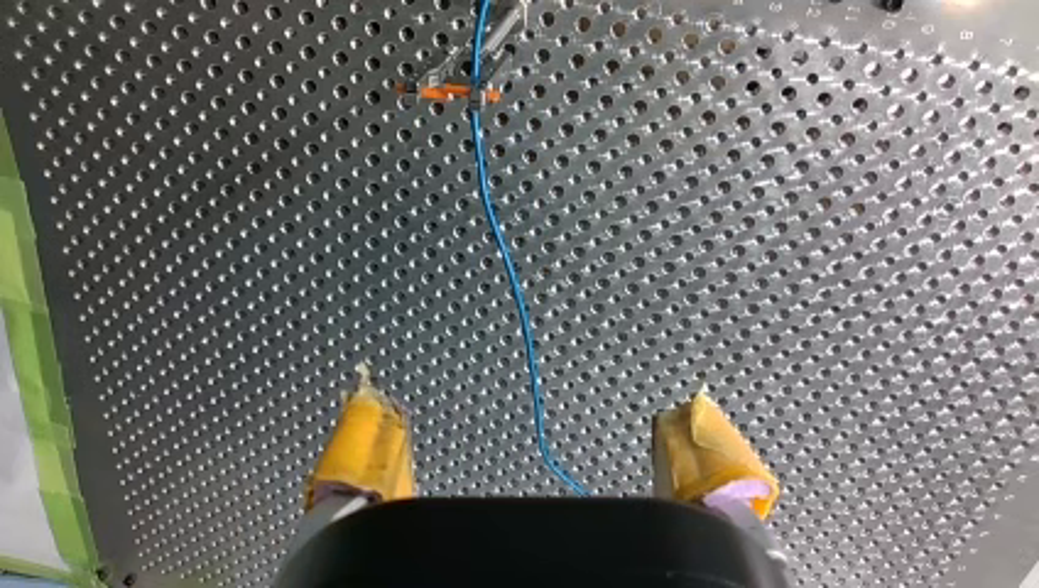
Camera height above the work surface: 43.7 centimeters.
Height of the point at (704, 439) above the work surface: 34.3 centimeters.
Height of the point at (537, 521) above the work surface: 37.9 centimeters.
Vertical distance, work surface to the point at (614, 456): 0.0 centimeters.
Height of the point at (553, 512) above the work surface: 37.7 centimeters.
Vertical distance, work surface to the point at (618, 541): 38.1 centimeters.
